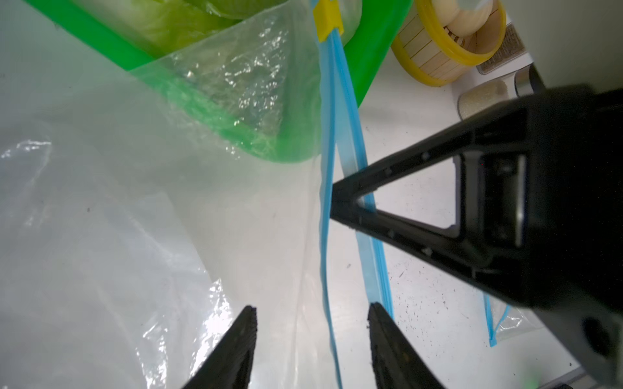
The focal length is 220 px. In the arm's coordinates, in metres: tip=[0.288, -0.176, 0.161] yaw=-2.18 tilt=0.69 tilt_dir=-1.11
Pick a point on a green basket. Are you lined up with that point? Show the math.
Green basket: pixel (100, 34)
Going straight down, the gripper lands at: (259, 257)
Gap right in the image ≈ -0.106 m
Gap up in the image ≈ 0.136 m
Image right, in the arm's axes = (cos(yaw), sin(yaw)) = (cos(-2.18), sin(-2.18)) = (-0.572, -0.820)
Image up, in the arm's axes = (-sin(yaw), cos(yaw)) = (0.820, -0.572)
Move = gap right × image right + gap up × image up = -0.106 × (-0.572, -0.820) + 0.136 × (0.820, -0.572) = (0.172, 0.009) m
New position = tip + move = (0.288, -0.176) + (0.172, 0.009) = (0.460, -0.167) m
Distance to move = √(0.172² + 0.009²) = 0.172 m
Lined up (within 0.02 m)? 0.172 ≥ 0.02, so no
